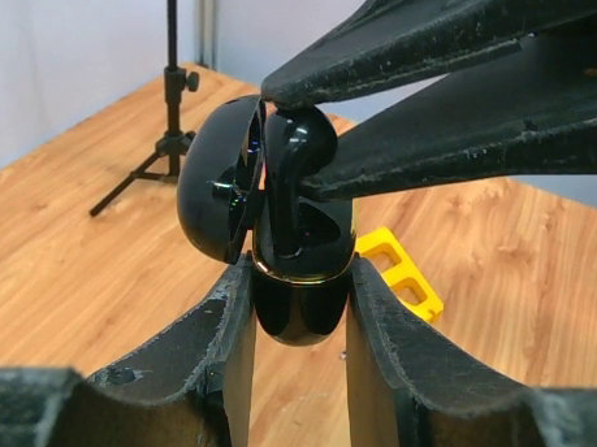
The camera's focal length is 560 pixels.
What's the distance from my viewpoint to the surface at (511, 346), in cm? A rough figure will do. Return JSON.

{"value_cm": 57}

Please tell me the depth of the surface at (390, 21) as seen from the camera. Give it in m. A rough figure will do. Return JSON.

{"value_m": 0.11}

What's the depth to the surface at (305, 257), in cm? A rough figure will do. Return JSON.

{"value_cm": 12}

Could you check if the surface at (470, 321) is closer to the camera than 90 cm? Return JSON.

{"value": true}

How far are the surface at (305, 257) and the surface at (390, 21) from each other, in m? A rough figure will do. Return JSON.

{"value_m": 0.05}

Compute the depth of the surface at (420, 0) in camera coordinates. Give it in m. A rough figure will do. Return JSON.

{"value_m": 0.11}

